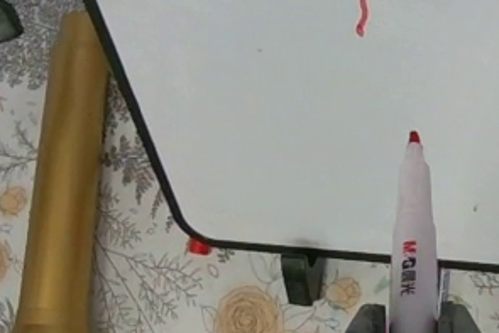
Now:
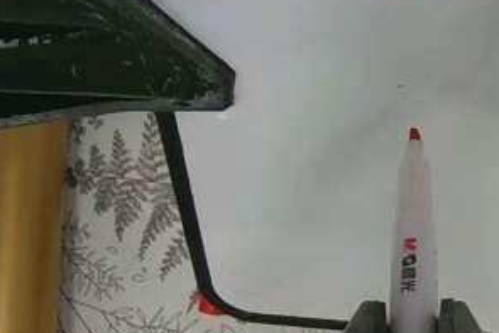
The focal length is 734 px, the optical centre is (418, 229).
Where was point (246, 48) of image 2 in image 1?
[160, 34]
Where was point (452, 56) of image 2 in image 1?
[289, 29]
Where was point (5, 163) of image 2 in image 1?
[54, 146]
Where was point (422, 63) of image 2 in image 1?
[272, 37]
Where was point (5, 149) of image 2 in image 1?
[54, 136]
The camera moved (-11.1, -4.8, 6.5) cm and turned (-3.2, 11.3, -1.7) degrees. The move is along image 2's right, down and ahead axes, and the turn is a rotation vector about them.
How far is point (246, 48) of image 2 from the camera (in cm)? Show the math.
Same point in image 1: (160, 34)
Lens distortion: small
Without the rotation = (160, 34) rotated by (3.2, -11.3, 1.7) degrees = (-16, -43)
Disparity in x = -16 − 246 = -262 px
Pixels from centre = -16 − 418 = -434 px
Depth = (focal length × move right − pixels from centre × move ahead) / disparity = (734 × (-11.1) − (-434) × 6.5) / (-262) = (-8147.4 − (-2821)) / (-262) = -5326.4 / (-262) = 20.3 cm
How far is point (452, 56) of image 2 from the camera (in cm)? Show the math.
Same point in image 1: (289, 29)
Lens distortion: small
Without the rotation = (289, 29) rotated by (3.2, -11.3, 1.7) degrees = (136, -35)
Disparity in x = 136 − 452 = -316 px
Pixels from centre = 136 − 418 = -282 px
Depth = (focal length × move right − pixels from centre × move ahead) / disparity = (734 × (-11.1) − (-282) × 6.5) / (-316) = (-8147.4 − (-1833)) / (-316) = -6314.4 / (-316) = 20.0 cm
